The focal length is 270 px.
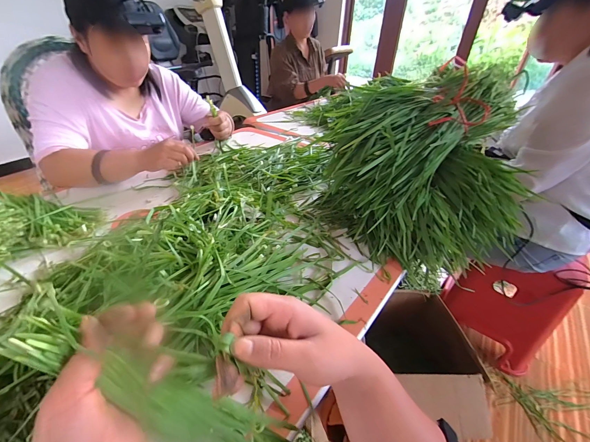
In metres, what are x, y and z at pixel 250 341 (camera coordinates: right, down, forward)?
(-0.033, 0.088, 0.200)

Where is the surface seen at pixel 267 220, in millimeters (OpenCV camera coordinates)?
(-56, -2, 563)

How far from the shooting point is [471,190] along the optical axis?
0.484 meters

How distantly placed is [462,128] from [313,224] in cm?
33.0

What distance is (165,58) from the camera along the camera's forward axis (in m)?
2.286

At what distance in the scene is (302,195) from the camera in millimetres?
670

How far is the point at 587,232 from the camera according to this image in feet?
2.477

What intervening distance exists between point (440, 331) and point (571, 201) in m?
0.509

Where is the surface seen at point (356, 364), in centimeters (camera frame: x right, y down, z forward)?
(5.0, 11.8, 22.5)

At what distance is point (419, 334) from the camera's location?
946 millimetres

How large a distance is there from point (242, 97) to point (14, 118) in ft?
4.732

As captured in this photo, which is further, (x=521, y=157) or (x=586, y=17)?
(x=521, y=157)

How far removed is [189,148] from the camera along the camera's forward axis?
690mm

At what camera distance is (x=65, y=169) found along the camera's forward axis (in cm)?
70.6

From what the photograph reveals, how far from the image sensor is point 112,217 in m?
0.591

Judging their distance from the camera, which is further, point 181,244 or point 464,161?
point 464,161

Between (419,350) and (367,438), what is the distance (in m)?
0.864

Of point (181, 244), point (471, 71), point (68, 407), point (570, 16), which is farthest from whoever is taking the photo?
point (570, 16)

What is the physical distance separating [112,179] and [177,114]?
0.400m

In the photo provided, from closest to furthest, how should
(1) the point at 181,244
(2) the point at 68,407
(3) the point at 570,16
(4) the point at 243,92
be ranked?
(2) the point at 68,407 → (1) the point at 181,244 → (3) the point at 570,16 → (4) the point at 243,92

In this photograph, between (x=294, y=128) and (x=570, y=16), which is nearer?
(x=570, y=16)

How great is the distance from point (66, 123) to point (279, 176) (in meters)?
0.584

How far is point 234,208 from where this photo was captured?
0.531 meters
